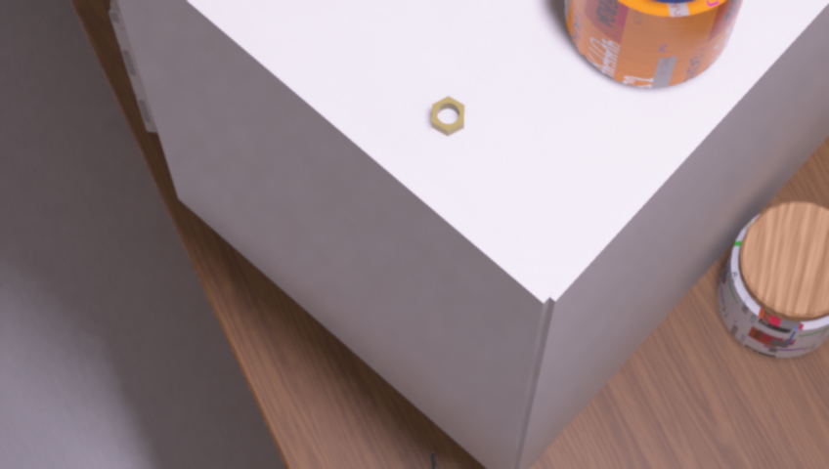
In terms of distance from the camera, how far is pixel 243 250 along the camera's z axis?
151.6cm

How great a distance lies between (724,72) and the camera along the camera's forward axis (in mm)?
1105

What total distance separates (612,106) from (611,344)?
1.000 feet

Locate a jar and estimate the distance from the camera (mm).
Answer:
(779, 281), 1426 mm

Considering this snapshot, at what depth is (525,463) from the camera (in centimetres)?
144.4

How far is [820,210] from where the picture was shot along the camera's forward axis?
1.44 m

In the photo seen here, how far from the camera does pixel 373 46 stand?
1.11 metres

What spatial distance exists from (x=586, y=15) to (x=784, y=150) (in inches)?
15.06

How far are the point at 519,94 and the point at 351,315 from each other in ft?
1.16

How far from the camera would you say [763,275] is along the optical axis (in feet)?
4.68

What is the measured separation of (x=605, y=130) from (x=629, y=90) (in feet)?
0.08

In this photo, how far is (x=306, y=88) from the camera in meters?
1.10

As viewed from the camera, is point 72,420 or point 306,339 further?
point 72,420

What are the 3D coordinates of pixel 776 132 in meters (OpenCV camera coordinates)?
(0.213, -0.060, 1.309)

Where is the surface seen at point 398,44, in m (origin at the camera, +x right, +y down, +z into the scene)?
(-0.008, -0.095, 1.110)

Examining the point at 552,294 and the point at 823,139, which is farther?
the point at 823,139

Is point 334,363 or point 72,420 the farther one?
point 72,420

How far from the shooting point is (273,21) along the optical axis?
1114 mm
